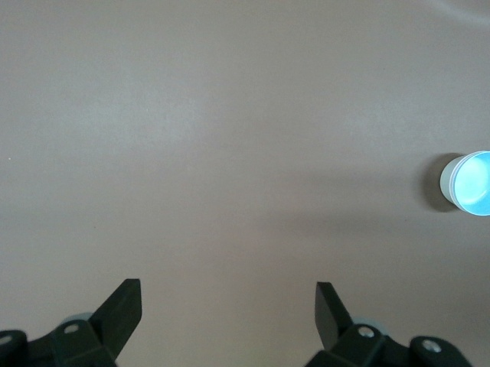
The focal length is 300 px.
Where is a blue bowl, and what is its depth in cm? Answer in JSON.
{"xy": [472, 183], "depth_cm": 55.9}
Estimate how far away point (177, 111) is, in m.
0.563
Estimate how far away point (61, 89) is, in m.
0.555
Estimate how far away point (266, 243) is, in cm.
59.5
